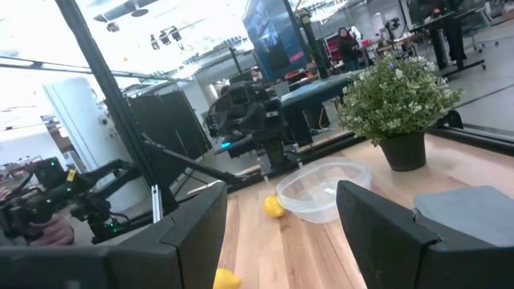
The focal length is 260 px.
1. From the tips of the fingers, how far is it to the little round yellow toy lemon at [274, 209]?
42.8 cm
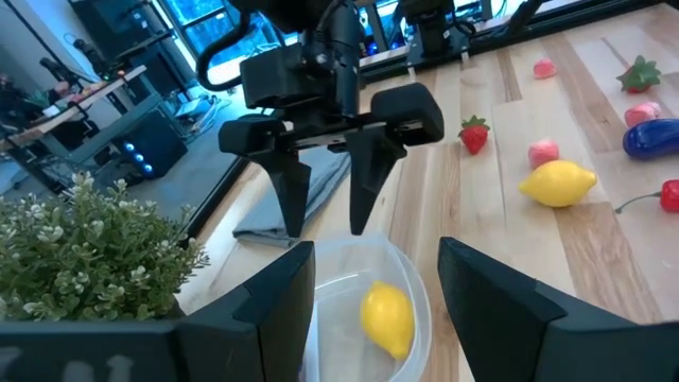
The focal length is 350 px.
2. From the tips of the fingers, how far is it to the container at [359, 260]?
27.4 cm
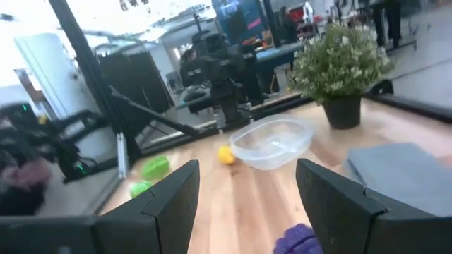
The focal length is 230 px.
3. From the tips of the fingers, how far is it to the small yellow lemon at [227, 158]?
41.6 cm
